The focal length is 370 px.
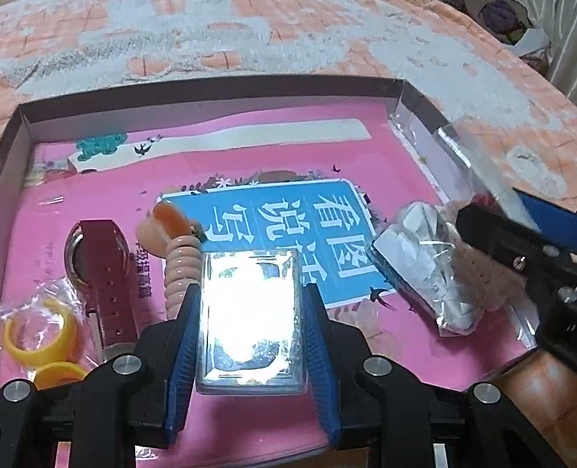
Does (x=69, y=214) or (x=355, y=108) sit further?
(x=355, y=108)

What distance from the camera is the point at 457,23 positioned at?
1.749ft

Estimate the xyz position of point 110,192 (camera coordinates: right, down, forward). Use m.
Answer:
(-0.107, -0.024, 0.205)

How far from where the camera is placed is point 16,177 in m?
0.19

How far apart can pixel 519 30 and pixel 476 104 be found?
1259 millimetres

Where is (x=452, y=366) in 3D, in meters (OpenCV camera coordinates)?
(0.088, 0.071, 0.175)

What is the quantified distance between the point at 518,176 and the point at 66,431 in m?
0.35

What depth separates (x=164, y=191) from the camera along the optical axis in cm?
21.0

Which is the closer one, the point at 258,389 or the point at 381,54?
the point at 258,389

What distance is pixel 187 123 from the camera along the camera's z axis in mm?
251

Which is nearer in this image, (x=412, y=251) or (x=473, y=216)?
(x=473, y=216)

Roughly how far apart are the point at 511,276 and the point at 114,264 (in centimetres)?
18.7

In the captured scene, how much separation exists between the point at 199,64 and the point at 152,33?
100 millimetres

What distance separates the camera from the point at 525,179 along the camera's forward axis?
11.13 inches

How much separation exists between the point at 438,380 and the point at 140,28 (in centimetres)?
44.1

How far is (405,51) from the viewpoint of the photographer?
411mm

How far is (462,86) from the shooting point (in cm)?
37.6

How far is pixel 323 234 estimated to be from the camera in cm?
21.0

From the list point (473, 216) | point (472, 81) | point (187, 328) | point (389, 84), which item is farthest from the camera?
point (472, 81)

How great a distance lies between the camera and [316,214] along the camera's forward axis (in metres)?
0.22

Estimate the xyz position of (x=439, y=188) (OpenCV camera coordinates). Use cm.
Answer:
(11.3, -3.2, 25.9)

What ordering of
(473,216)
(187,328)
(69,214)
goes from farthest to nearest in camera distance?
(69,214) → (473,216) → (187,328)

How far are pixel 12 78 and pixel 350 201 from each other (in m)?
0.33
